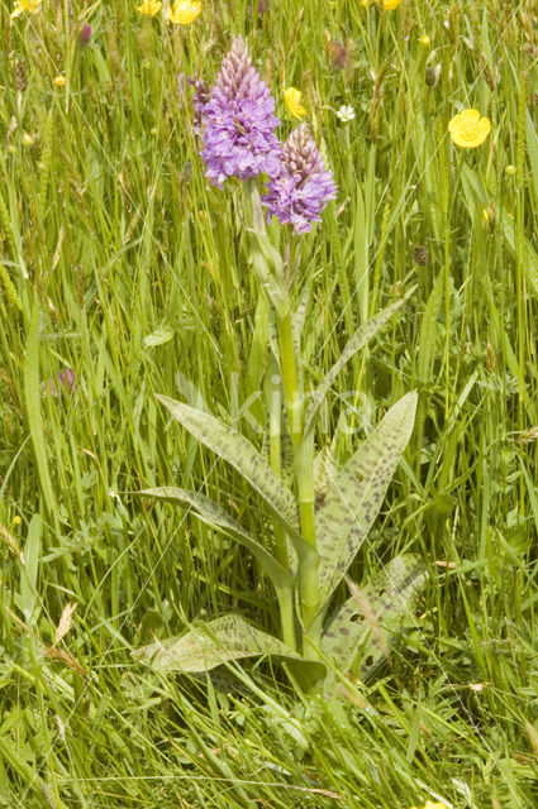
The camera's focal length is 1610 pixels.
1. What's the distance to the green stem at <295, 420> from the camera position? Use centimetres.
84.4
2. Find the distance between the narrow pointed leaf at <361, 494> and the orchid plant at <272, 472>. Use centimetres.
6.4
3. Along the viewing direction, how far away is the narrow pointed leaf at <361, 494>? Use centimetres.
88.6
